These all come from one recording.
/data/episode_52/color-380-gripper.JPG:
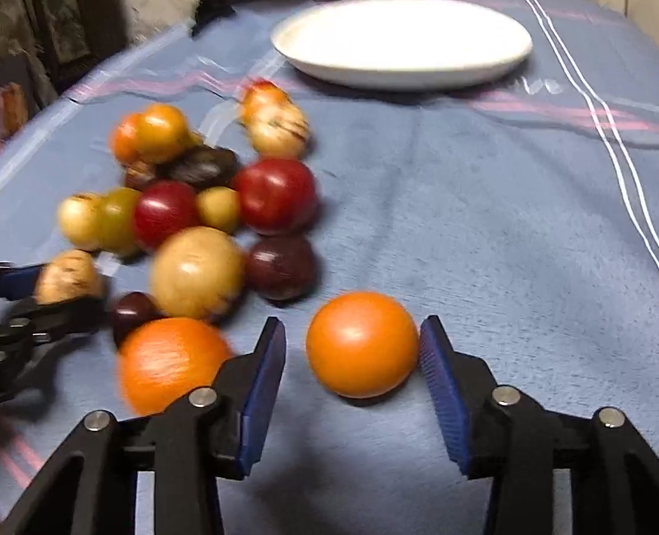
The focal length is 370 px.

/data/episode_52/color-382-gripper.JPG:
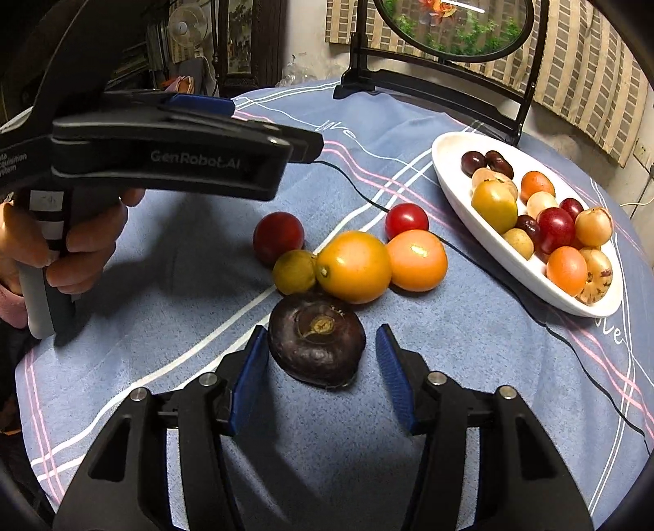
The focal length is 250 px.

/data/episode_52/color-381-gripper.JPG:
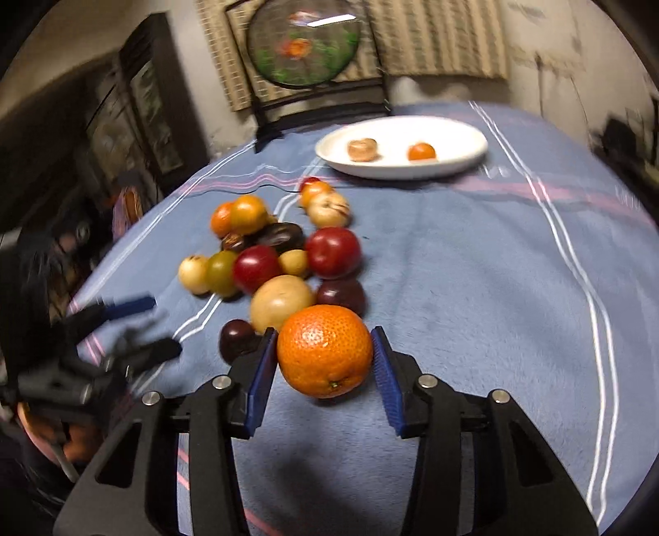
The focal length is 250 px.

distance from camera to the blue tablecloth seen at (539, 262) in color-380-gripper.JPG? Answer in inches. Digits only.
5.9
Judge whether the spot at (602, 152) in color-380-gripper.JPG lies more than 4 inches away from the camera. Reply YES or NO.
YES
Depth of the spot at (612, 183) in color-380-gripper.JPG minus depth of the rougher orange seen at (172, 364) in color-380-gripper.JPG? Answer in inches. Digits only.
2.5
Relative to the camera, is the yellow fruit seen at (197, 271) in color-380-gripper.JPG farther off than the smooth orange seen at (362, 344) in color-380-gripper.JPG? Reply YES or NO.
YES
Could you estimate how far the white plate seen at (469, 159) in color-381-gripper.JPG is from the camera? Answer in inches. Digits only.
9.4
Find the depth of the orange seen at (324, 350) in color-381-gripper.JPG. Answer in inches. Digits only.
3.9
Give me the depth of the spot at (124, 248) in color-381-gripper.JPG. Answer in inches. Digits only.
14.8
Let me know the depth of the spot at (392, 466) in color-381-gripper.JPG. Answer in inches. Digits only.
3.5
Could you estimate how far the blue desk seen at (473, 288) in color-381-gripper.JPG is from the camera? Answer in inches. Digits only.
5.9
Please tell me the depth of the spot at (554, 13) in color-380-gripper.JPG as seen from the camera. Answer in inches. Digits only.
14.3
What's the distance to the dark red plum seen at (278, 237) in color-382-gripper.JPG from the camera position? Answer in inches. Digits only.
5.5
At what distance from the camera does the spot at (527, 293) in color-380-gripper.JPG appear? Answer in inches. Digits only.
5.5
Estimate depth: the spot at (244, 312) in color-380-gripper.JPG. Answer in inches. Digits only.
6.4
